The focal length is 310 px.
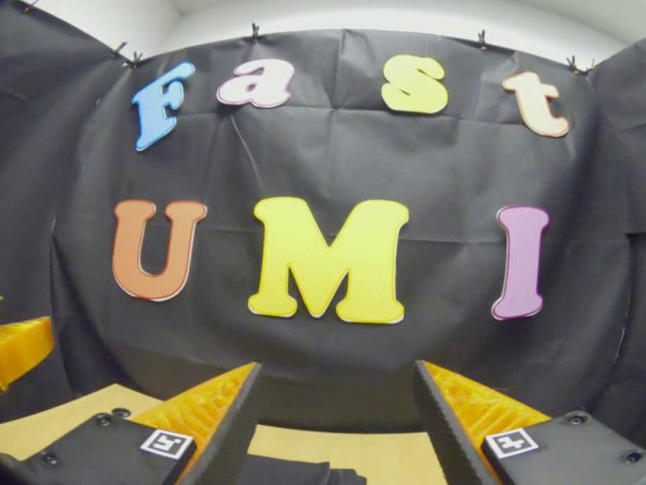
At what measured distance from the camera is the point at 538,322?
58.7 cm

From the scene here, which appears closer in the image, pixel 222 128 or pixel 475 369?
pixel 475 369

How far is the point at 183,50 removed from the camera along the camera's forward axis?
2.942 feet

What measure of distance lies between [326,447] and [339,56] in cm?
123.4

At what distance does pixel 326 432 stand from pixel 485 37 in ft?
5.055

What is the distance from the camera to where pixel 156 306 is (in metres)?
0.713

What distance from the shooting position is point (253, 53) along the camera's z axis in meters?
0.845

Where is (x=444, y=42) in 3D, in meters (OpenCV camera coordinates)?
(0.405, -0.784, 0.756)

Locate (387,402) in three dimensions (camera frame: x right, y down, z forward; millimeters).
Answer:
(150, 437, 618)

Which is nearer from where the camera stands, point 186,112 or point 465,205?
point 465,205

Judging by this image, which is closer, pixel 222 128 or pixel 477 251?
pixel 477 251

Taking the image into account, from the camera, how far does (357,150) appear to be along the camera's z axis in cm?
71.7

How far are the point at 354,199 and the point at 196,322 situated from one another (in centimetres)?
52.3

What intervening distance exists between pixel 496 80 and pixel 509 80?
0.045 metres

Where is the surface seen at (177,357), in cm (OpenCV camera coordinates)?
(-39.1, 34.5, 68.4)

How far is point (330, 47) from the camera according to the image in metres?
0.803

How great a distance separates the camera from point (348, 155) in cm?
71.7

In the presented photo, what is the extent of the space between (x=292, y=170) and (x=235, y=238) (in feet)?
0.777

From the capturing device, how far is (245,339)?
0.671 meters

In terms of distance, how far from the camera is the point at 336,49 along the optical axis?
797 mm

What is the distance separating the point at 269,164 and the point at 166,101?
55.0 centimetres
